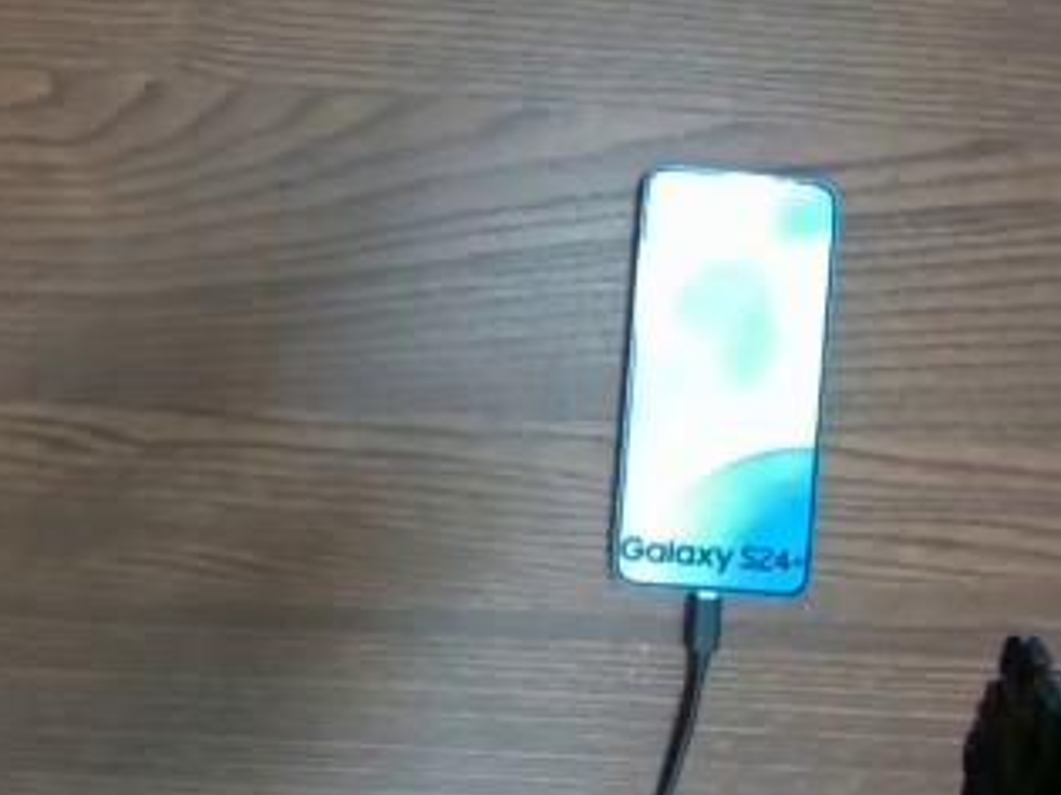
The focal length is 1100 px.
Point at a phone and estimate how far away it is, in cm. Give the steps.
Position in the image: (732, 254)
Opposite edges: (708, 591), (742, 172)
Apparent size = sqrt((742 - 708)^2 + (591 - 172)^2) = 420 px
True size: about 15.8 cm
Distance = focal length * true size / apparent size = 1100 * 15.8 / 420 = 41.4 cm
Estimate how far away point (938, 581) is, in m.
0.42
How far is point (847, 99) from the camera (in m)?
0.43
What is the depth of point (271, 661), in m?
0.41
